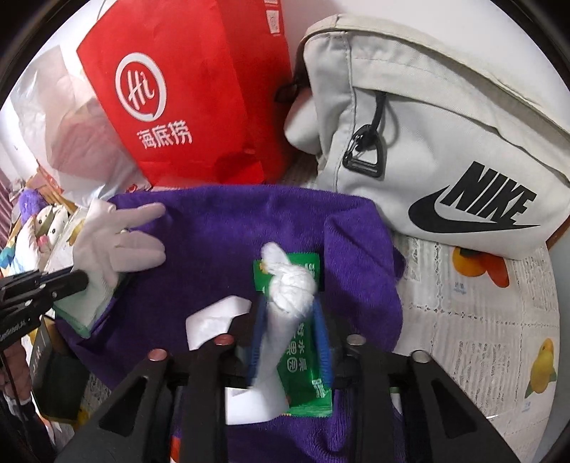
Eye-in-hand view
* **Euclidean the white knotted cloth at <290, 281>–the spot at pixel <431, 159>:** 12.6 cm
* **range the dark green packet at <302, 370> to the spot at pixel <429, 233>:** 15.0 cm
* **distance camera to the dark green packet at <302, 370>:** 12.8 cm
